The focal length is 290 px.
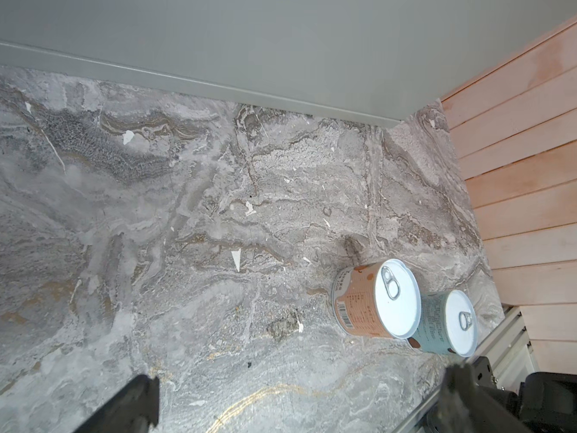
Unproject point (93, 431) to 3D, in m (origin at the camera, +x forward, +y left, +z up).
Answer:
(0.070, 0.047, -0.048)

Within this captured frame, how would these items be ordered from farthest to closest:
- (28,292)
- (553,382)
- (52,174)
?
1. (553,382)
2. (52,174)
3. (28,292)

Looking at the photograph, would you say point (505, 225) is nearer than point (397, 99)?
No

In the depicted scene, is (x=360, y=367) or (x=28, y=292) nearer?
(x=28, y=292)

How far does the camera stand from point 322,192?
0.354 meters

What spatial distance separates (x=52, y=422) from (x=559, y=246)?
2.537 feet

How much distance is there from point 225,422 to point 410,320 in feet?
0.643

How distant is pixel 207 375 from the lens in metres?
0.233

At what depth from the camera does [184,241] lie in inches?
9.74

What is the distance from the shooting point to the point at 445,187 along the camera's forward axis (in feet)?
1.794

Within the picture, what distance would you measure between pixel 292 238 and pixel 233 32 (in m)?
0.183

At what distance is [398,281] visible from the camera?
302mm

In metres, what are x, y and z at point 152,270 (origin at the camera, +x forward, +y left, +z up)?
(0.229, 0.106, -0.040)

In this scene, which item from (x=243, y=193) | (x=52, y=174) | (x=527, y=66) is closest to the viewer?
(x=52, y=174)

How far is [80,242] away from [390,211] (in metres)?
0.368

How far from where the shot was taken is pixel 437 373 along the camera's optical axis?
40.1cm

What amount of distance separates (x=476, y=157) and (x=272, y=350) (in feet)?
2.077

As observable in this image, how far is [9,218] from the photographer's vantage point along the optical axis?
19.0 cm

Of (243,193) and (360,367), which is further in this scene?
(360,367)

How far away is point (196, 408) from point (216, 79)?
10.28 inches

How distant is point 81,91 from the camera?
231mm

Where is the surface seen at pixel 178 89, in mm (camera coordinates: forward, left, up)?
(272, 102, 109)

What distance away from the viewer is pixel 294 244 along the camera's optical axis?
312 mm
